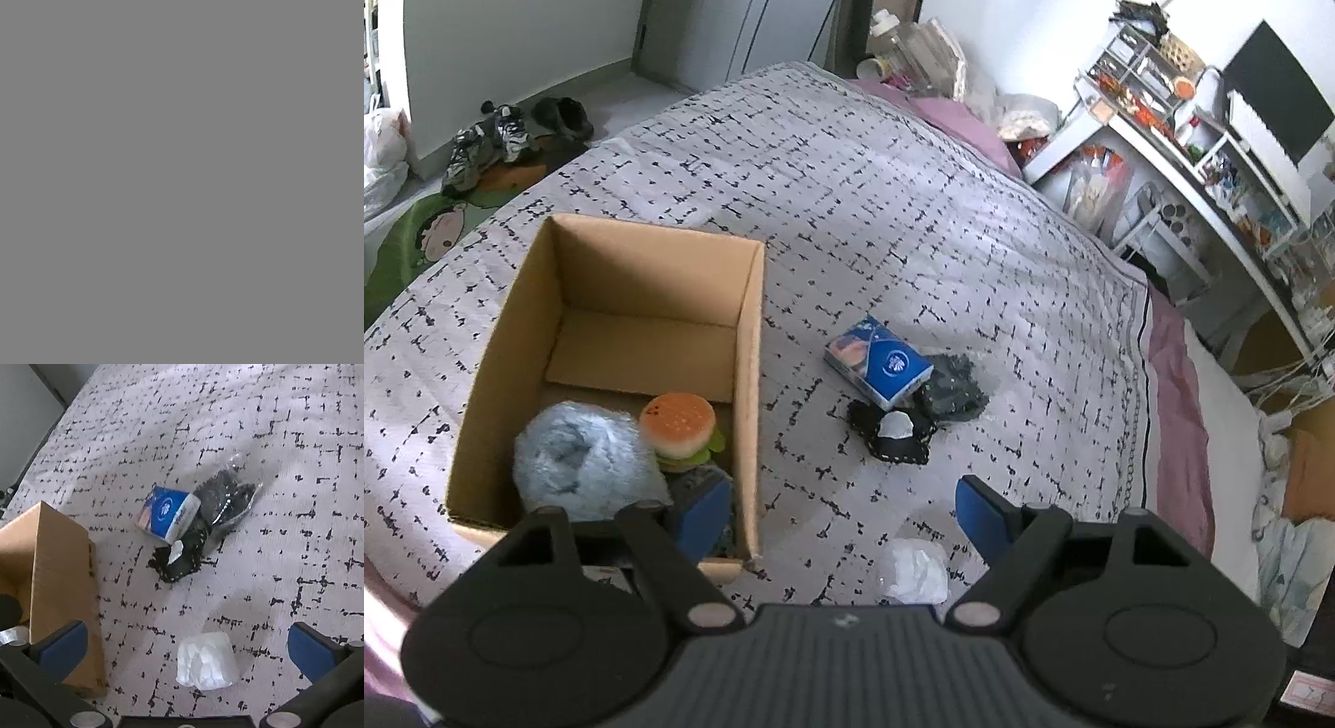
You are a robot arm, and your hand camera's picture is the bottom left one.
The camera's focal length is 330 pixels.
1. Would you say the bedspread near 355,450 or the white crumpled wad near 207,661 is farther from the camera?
bedspread
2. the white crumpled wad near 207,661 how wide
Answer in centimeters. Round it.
4
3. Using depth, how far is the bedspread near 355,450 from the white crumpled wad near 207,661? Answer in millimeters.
241
